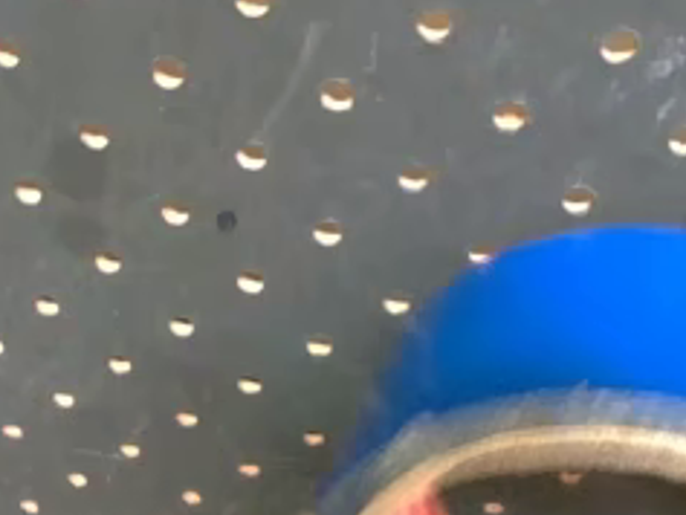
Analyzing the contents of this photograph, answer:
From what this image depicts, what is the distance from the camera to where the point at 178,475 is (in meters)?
0.210

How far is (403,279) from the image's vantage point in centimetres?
16.7

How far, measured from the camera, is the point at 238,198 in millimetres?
163

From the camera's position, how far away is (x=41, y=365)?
0.194 m

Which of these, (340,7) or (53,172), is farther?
(53,172)

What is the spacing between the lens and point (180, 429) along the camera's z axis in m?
0.200

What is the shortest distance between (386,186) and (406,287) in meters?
0.021

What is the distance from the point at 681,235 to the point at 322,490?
95 millimetres

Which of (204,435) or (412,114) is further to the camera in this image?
(204,435)

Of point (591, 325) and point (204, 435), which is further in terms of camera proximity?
point (204, 435)

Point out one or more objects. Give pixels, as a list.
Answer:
- blue tape roll (675, 383)

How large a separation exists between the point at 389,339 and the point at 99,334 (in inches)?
2.25

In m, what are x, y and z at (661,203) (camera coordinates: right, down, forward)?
(0.051, -0.009, 0.152)

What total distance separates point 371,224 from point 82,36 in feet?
0.183

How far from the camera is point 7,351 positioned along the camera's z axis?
194 mm

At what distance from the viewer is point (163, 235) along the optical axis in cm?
17.0

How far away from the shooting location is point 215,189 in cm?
16.2

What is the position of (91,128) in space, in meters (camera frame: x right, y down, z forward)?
(-0.042, -0.022, 0.160)
